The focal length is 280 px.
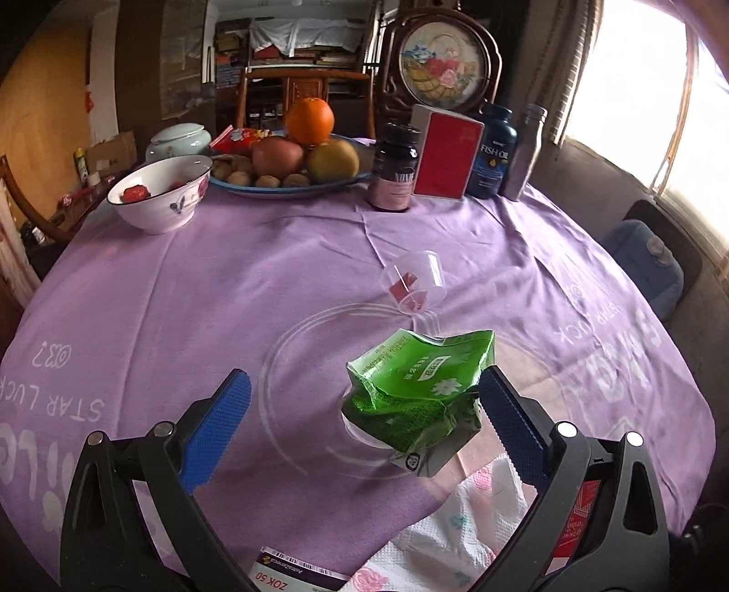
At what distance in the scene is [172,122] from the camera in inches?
54.40

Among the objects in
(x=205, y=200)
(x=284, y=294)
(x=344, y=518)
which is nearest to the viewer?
(x=344, y=518)

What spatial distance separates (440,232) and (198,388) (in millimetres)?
315

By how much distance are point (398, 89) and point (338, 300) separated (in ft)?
1.386

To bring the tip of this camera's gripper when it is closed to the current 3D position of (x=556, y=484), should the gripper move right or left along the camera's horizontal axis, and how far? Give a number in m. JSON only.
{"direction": "right", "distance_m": 0.045}

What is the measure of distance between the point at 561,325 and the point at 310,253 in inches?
11.18

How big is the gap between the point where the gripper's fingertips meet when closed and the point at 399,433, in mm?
37

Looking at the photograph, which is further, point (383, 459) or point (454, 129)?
point (454, 129)

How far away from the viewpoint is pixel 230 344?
19.1 centimetres

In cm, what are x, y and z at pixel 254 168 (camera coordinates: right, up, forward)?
(-16.3, 18.1, 36.3)

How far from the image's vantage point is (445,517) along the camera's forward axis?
0.116 metres

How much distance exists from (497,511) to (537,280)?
272 millimetres

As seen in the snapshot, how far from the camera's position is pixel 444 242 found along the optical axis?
330 mm

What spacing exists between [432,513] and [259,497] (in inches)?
3.98

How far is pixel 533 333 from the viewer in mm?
242

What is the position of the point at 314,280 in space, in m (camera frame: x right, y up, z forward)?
(-0.046, 0.010, 0.253)

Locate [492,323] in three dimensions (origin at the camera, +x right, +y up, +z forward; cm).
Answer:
(12.0, -3.0, 24.5)

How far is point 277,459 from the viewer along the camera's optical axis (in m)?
0.139

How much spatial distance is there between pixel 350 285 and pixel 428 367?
13.7 cm

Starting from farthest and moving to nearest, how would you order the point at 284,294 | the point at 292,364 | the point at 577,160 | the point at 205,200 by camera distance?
the point at 577,160
the point at 205,200
the point at 284,294
the point at 292,364

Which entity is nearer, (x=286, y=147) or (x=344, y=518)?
(x=344, y=518)

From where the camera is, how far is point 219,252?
0.865ft

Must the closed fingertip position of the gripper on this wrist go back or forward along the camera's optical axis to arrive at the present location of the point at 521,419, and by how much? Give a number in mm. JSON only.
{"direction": "back", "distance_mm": 58}

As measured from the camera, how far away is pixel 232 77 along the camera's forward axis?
10.584 feet

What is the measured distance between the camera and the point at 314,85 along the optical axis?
2.941ft

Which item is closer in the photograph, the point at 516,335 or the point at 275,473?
the point at 275,473

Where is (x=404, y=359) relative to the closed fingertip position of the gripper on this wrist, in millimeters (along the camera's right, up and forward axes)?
(20, 0, 10)
